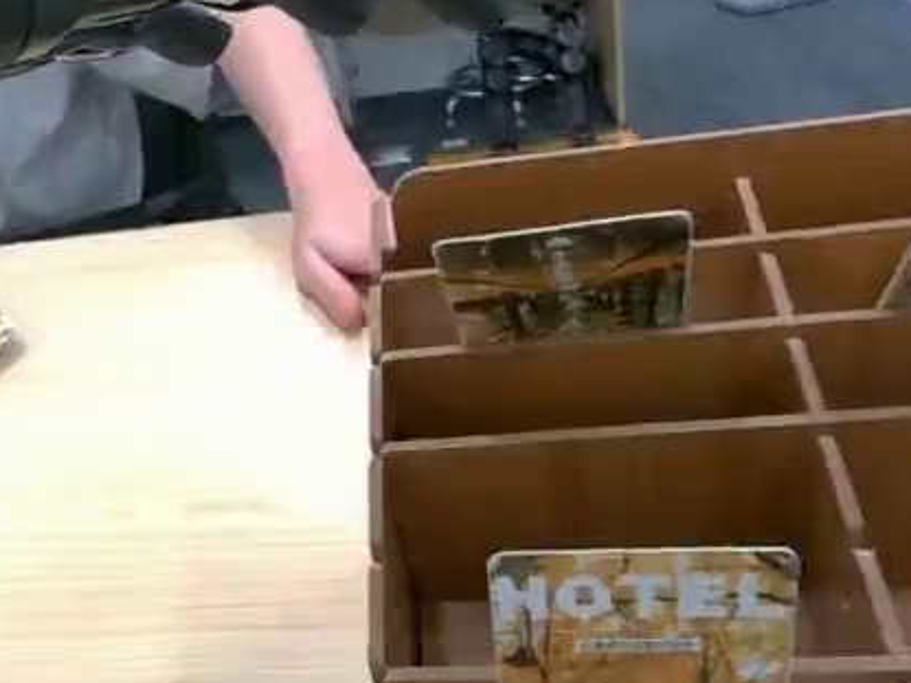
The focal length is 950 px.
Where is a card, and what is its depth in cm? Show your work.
Pixel: (589, 277)
Opposite edges: (445, 290), (688, 267)
Apparent span = √((688 - 445)² + (290 - 267)²) = 244 px
True span ≈ 5.3 cm
Distance from the camera = focal length × true span / apparent span = 950 × 5.3 / 244 = 20.6 cm
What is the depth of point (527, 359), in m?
0.230
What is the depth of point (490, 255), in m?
0.205
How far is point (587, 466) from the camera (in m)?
0.217
